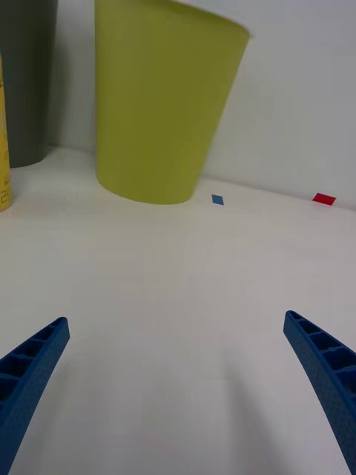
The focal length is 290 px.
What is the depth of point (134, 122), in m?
0.357
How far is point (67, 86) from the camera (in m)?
0.487
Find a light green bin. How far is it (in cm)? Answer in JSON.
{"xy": [164, 96], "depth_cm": 33.6}
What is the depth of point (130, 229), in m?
0.343
